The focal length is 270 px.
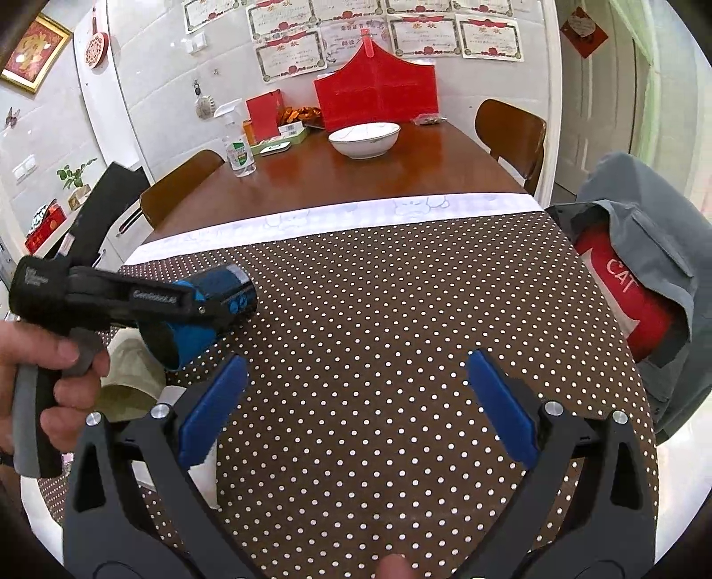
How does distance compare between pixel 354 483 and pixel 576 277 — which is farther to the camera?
pixel 576 277

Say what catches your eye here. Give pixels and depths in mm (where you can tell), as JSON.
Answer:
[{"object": "white bowl", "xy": [364, 139]}, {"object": "spray bottle", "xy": [238, 142], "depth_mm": 638}, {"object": "grey jacket", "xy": [645, 267]}]

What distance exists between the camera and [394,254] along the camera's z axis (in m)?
0.33

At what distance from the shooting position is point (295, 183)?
0.55 meters

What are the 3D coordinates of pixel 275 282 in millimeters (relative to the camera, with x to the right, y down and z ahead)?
(-99, 8, 324)

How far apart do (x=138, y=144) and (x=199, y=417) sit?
5.770 ft

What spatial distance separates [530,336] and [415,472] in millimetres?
152

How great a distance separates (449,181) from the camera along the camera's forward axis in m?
0.45

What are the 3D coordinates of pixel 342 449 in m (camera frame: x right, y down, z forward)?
(-0.011, 0.128, 0.174)

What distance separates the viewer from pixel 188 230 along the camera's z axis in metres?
0.50

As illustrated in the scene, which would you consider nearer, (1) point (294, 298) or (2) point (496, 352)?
(2) point (496, 352)

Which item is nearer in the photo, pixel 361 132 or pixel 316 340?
pixel 316 340

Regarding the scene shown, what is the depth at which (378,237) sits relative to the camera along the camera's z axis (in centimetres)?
35.6

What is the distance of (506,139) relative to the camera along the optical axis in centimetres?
68.3

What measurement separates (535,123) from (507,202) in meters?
0.42

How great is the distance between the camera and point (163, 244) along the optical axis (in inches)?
19.14

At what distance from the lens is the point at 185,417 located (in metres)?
0.07

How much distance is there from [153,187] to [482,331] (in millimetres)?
985
